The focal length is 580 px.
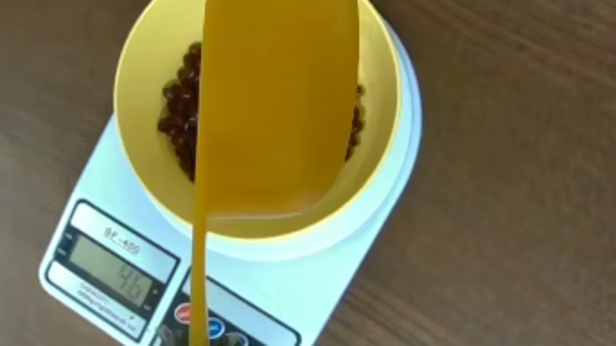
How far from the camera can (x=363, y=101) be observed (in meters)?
0.249

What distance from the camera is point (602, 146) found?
30.9cm

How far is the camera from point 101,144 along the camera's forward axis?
30.8 centimetres

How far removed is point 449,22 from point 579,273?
0.139 meters

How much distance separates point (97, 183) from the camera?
1.010 ft

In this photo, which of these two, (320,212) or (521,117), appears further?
(521,117)

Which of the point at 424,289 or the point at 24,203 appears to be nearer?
the point at 424,289

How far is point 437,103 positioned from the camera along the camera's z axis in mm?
315

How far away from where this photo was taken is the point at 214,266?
0.989 feet

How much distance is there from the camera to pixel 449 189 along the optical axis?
0.314 metres

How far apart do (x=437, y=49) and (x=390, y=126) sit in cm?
9.9

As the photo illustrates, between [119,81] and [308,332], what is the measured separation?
155 mm

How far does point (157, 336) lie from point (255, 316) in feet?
0.190

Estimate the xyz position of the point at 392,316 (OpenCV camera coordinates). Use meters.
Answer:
(0.042, 0.074, 0.316)

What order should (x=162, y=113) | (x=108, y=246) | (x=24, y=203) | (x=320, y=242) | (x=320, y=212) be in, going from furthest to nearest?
(x=24, y=203), (x=108, y=246), (x=320, y=242), (x=162, y=113), (x=320, y=212)

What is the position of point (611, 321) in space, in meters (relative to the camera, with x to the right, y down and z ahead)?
(0.142, 0.071, 0.308)

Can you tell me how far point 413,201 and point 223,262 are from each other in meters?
0.104

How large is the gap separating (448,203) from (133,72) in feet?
0.563

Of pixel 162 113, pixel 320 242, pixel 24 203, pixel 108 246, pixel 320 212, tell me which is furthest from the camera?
pixel 24 203

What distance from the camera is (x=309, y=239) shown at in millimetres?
286

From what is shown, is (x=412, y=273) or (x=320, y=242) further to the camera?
(x=412, y=273)

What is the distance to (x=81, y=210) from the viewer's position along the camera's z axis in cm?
31.0

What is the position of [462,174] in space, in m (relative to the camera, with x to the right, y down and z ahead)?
(0.077, 0.001, 0.314)
